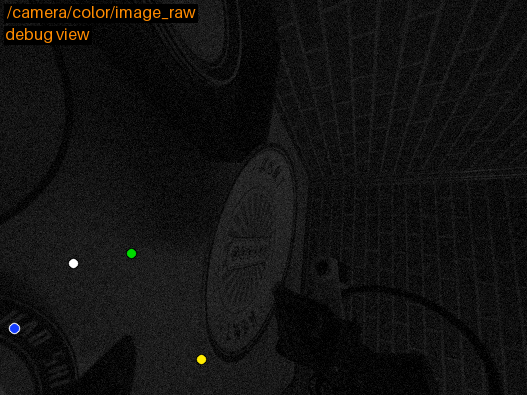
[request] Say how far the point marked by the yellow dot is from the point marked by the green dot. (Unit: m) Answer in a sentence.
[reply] Going straight from the point marked by the yellow dot to the point marked by the green dot covers 0.201m.
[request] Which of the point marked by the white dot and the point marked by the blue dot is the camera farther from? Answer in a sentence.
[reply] Out of the point marked by the white dot and the point marked by the blue dot, the one further from the camera is the point marked by the white dot.
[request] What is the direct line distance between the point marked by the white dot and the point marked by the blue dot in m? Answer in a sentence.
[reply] Measured point to point, the point marked by the white dot and the point marked by the blue dot are 0.050m apart.
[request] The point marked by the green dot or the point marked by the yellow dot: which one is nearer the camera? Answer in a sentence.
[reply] Of the point marked by the green dot and the point marked by the yellow dot, nearest the camera position is the point marked by the green dot.
